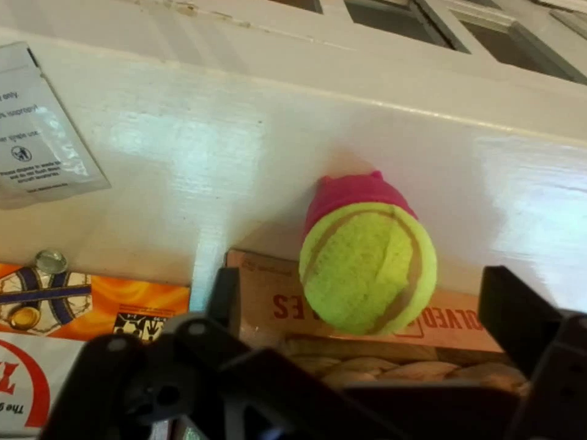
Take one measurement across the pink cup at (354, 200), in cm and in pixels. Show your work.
Physical size ≈ 4.5 cm
Opposite edges: (308, 208), (400, 193)
Apparent size = sqrt((400 - 308)^2 + (208 - 193)^2) = 93 px
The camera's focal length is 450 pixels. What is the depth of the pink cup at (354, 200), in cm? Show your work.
Distance = focal length * physical size / apparent size = 450 * 4.5 / 93 = 21.8 cm
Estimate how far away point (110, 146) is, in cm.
22.1
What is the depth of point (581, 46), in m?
0.52
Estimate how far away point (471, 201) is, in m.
0.25
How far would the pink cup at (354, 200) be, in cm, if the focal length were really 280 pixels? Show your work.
Distance = focal length * physical size / apparent size = 280 * 4.5 / 93 = 13.5 cm
